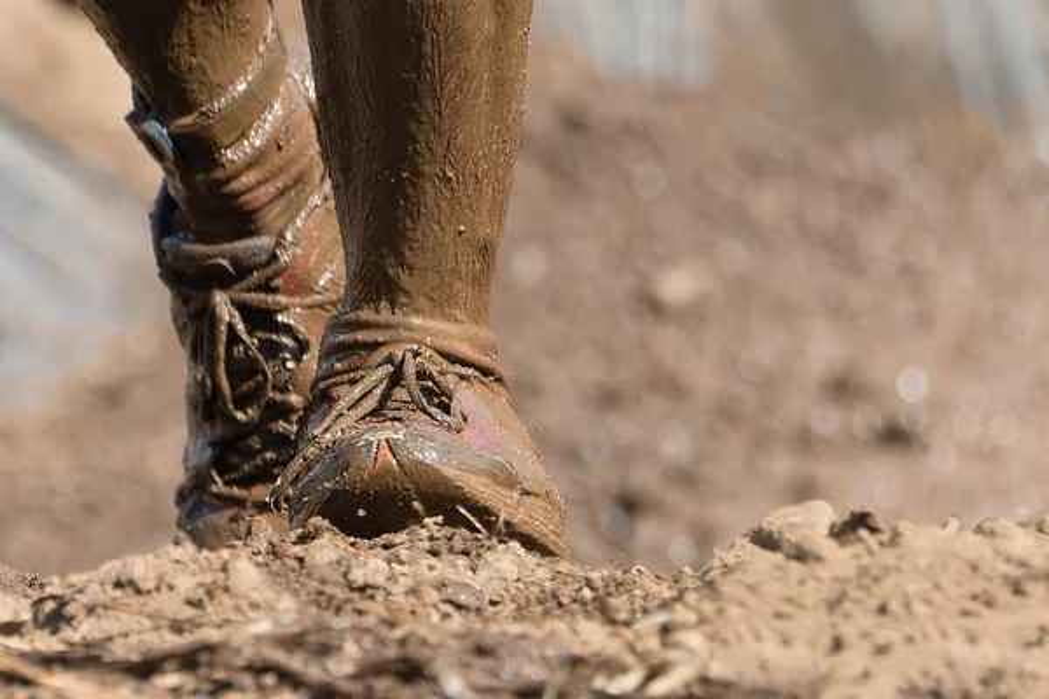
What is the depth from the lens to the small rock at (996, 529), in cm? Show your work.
Opposite edges: (973, 530), (1019, 536)
Actual span parallel to the image plane: about 2.1 cm
Span in pixels = sqrt((1019 - 973)^2 + (536 - 530)^2) = 46 px
Focal length: about 6950 px
Depth = focal length * actual span / span in pixels = 6950 * 2.1 / 46 = 317.3 cm
